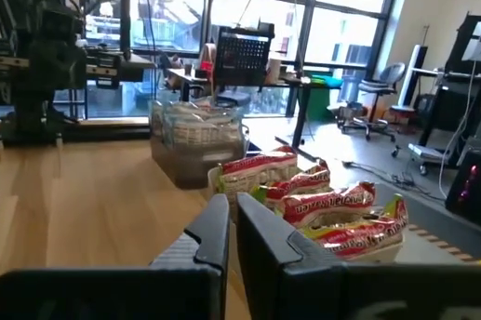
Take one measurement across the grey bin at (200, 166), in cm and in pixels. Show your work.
True span: about 14.4 cm
Edges: (196, 106), (201, 187)
Apparent span = sqrt((201 - 196)^2 + (187 - 106)^2) = 81 px
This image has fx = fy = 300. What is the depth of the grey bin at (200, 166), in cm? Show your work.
Distance = focal length * true span / apparent span = 300 * 14.4 / 81 = 53.3 cm
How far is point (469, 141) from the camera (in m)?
2.377
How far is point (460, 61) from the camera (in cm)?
291.7
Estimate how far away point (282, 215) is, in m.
0.267
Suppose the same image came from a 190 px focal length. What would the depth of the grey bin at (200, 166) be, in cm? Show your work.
Distance = focal length * true span / apparent span = 190 * 14.4 / 81 = 33.8 cm
